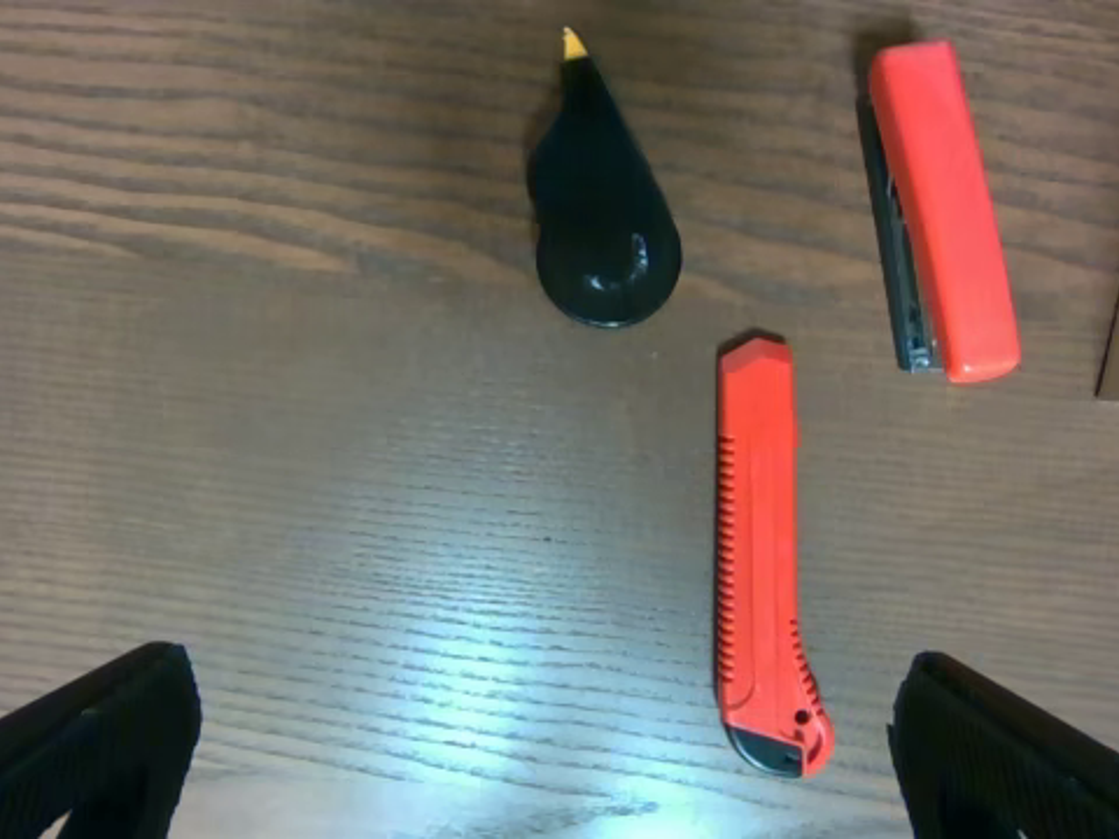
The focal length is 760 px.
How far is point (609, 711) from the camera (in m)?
0.270
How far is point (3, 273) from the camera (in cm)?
26.4
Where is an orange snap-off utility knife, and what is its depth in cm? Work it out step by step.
Position in the image: (777, 721)
Edge pixels: (734, 348), (782, 774)
Size in the image = sqrt((782 - 734)^2 + (774 - 348)^2) = 429 px
Physical size ≈ 14.5 cm
Distance from the camera = focal length * physical size / size in the image = 760 * 14.5 / 429 = 25.7 cm
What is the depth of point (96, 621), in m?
0.272
